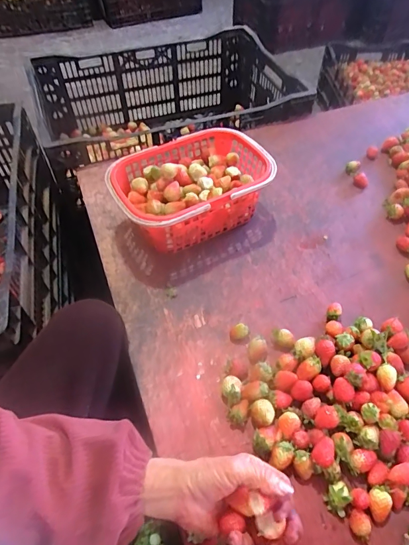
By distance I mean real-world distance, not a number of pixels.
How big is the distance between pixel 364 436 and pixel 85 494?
286 millimetres

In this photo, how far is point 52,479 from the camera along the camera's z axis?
1.087 ft

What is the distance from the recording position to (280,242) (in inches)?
24.16

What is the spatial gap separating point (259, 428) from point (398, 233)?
1.304 feet

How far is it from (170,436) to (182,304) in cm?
17.8

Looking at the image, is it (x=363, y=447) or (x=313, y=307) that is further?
(x=313, y=307)

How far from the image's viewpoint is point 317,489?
0.41 metres

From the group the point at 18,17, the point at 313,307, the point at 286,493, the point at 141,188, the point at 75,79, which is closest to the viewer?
the point at 286,493

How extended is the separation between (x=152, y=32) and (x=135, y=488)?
7.470 feet

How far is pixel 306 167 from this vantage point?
73.5 centimetres

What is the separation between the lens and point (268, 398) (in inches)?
17.74

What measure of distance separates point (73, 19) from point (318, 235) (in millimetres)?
1989

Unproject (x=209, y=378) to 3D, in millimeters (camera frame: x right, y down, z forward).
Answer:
(7, 133, 486)

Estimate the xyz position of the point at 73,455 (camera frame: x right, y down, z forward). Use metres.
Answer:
(-0.113, 0.160, 0.344)

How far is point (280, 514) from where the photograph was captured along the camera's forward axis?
0.33m

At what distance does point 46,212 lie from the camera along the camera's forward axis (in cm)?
84.6

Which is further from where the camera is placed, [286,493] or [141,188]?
[141,188]

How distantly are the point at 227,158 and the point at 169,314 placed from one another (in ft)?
0.94

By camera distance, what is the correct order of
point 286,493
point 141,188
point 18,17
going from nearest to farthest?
point 286,493
point 141,188
point 18,17

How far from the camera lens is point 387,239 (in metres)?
0.61

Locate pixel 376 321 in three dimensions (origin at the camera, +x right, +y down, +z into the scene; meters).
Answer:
(0.239, 0.067, 0.523)

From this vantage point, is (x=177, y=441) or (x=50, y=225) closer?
(x=177, y=441)

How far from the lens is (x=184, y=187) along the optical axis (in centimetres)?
58.8
